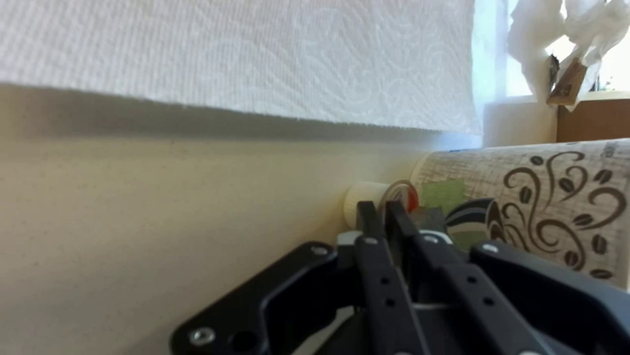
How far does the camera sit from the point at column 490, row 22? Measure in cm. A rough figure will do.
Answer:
31cm
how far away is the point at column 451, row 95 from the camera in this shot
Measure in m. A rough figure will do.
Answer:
0.25m
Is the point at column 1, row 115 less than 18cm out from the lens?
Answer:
yes
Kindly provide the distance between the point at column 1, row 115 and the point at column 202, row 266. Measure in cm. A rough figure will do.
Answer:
8cm
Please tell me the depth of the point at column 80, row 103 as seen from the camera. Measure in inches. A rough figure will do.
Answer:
4in
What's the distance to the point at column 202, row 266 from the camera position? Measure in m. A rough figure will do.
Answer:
0.14m
